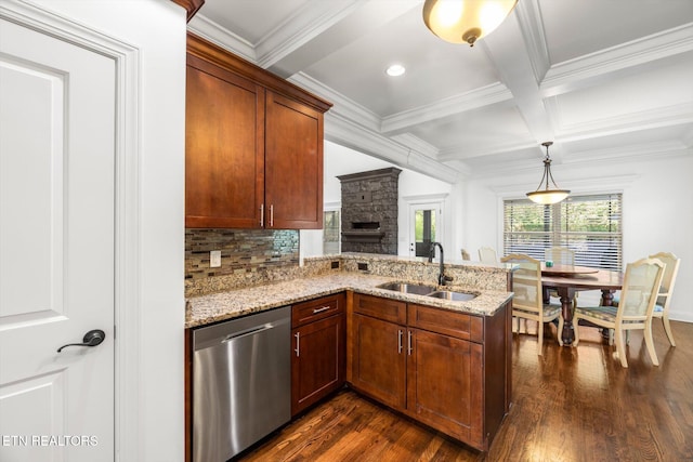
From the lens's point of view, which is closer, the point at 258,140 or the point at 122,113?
the point at 122,113

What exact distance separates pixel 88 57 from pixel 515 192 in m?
6.42

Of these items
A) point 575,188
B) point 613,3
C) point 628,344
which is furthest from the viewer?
point 575,188

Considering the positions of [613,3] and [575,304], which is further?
[575,304]

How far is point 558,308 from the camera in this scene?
3535mm

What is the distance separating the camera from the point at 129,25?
1307 millimetres

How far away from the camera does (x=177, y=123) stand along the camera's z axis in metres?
1.45

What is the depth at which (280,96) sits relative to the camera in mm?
2182

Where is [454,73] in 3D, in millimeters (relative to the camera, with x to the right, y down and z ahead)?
(943, -1384, 2639)

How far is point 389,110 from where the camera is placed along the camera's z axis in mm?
3508

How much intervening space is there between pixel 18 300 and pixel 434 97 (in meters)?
3.38

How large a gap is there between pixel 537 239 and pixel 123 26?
6480 millimetres

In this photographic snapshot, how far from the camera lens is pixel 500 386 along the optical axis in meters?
2.03

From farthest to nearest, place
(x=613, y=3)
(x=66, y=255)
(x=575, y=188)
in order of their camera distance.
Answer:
(x=575, y=188) > (x=613, y=3) > (x=66, y=255)

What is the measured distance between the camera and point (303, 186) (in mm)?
2354

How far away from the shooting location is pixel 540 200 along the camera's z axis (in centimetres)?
425

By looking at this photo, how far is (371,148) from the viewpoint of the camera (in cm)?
391

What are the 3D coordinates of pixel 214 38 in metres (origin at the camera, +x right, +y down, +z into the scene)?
(-0.91, -1.34, 2.09)

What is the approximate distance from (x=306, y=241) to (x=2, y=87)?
6467 mm

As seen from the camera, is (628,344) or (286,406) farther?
(628,344)

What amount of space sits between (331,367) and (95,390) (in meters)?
1.46

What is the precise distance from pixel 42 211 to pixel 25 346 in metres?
0.50

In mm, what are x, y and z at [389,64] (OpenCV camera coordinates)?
(356, -1388, 2510)
